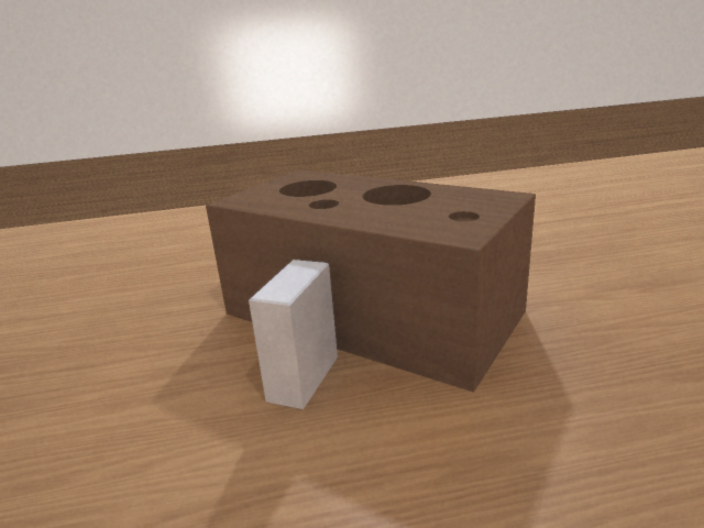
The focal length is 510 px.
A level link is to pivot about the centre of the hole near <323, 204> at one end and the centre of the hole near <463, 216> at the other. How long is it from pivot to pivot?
~7 cm

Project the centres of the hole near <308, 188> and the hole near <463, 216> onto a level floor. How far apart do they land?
~10 cm

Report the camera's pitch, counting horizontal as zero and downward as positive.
~24°

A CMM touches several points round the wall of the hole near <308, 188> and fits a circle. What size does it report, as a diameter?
~3 cm

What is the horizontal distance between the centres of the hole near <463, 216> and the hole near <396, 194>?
~5 cm

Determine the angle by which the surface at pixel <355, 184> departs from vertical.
~90°

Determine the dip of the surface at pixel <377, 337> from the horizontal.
~90°

